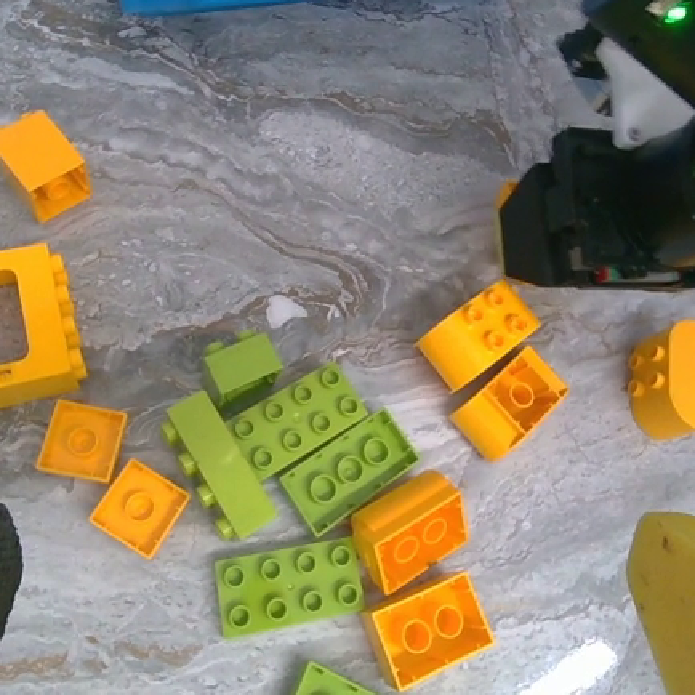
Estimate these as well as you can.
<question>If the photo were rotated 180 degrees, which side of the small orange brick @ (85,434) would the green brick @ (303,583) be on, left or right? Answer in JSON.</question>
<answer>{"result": "left"}</answer>
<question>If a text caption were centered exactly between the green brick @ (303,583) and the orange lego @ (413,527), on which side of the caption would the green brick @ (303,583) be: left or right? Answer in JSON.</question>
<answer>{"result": "left"}</answer>
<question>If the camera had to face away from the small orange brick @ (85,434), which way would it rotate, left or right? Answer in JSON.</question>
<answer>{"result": "right"}</answer>
